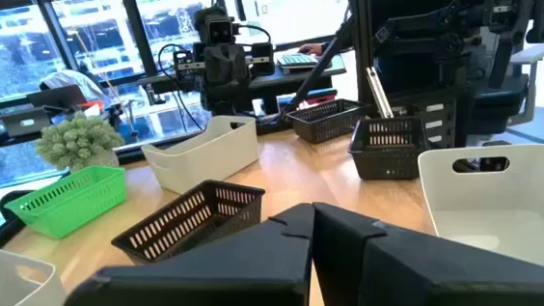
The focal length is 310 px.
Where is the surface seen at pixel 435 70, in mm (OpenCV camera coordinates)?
(483, -242, 909)

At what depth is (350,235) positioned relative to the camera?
6.7cm

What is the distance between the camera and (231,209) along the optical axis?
45.0 cm

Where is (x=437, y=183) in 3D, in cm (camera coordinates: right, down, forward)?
(20.9, 3.9, 38.3)

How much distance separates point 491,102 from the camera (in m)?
1.574

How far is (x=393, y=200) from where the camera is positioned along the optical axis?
1.315ft

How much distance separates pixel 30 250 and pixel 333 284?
23.02 inches

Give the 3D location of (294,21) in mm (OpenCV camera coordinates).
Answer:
(178, -1010, 2437)

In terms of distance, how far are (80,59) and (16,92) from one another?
0.490 meters

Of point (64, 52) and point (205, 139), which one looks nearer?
point (205, 139)

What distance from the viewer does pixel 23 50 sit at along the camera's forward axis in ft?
7.418

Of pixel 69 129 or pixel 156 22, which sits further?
pixel 156 22

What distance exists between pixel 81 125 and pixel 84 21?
2183mm

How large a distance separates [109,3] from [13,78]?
34.15 inches

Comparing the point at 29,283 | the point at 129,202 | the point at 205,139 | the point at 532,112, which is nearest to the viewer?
the point at 29,283

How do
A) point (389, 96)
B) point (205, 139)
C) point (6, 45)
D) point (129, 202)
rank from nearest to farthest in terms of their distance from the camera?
point (129, 202) < point (205, 139) < point (389, 96) < point (6, 45)

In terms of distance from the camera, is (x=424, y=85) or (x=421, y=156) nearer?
(x=421, y=156)

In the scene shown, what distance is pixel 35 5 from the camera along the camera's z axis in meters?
2.196

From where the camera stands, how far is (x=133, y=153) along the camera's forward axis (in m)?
0.757

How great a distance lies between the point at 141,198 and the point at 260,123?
0.337 meters

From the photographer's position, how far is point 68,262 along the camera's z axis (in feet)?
1.468

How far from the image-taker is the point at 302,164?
578 mm

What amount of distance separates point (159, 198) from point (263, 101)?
2.388ft
